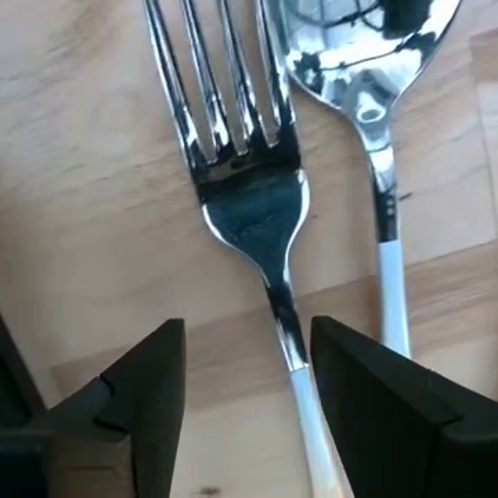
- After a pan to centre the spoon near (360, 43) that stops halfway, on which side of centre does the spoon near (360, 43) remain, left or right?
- Right
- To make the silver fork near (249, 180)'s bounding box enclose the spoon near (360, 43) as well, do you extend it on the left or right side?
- Right
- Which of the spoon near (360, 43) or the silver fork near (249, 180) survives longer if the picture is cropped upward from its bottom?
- The spoon
